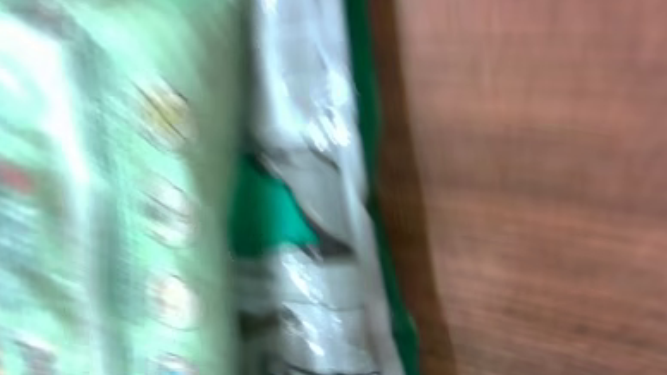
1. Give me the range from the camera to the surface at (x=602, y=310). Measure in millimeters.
104
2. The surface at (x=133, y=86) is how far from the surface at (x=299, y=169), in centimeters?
4
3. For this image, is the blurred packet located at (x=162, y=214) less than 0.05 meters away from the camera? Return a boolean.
False
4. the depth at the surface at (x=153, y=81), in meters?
0.10
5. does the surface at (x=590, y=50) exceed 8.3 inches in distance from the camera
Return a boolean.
False
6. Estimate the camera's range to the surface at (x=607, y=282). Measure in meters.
0.10
